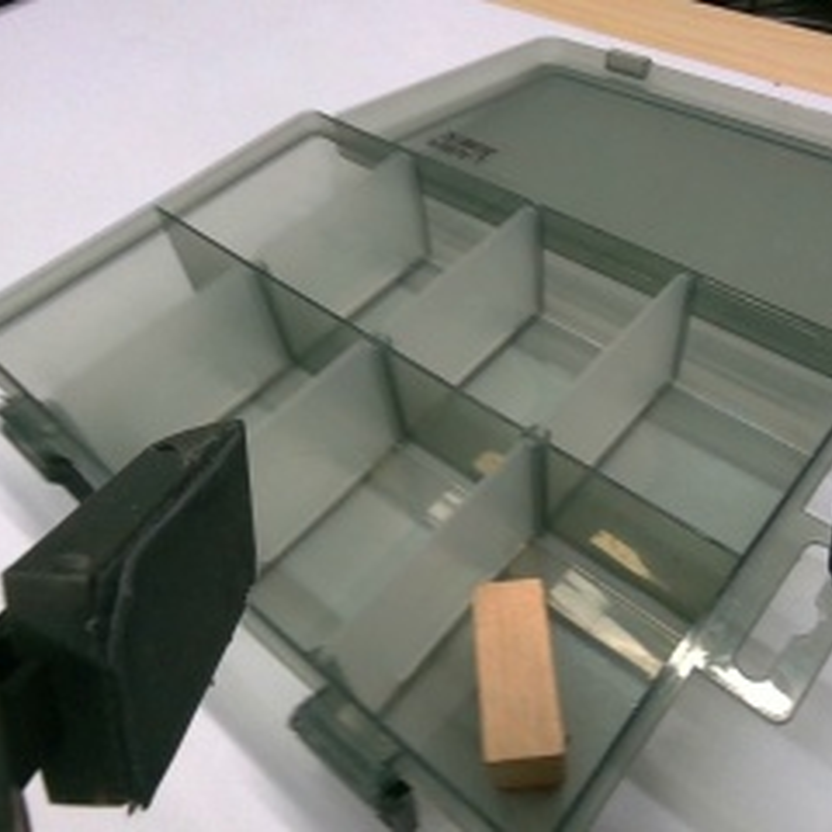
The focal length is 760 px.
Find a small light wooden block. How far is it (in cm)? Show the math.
Location: (521, 726)
Edges: (509, 584), (527, 788)
Size in the image = √((527 − 509)² + (788 − 584)²) = 205 px
True size ≈ 3.9 cm
Distance from the camera = focal length × true size ÷ size in the image = 760 × 3.9 ÷ 205 = 14.5 cm
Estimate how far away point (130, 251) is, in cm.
22.3
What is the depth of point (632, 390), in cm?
19.5
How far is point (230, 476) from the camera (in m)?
0.089
